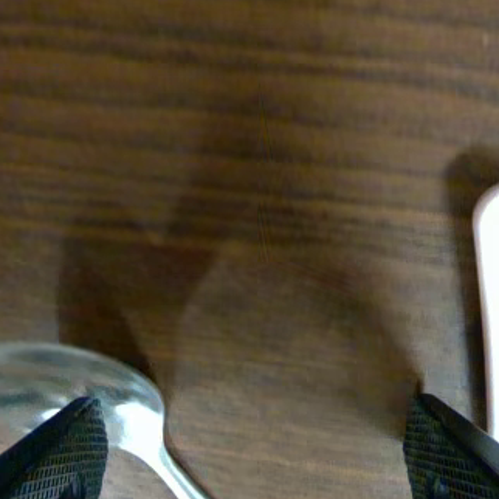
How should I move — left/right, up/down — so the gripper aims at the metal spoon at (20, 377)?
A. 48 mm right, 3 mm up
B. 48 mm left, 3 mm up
B
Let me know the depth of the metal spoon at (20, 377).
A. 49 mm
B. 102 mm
B
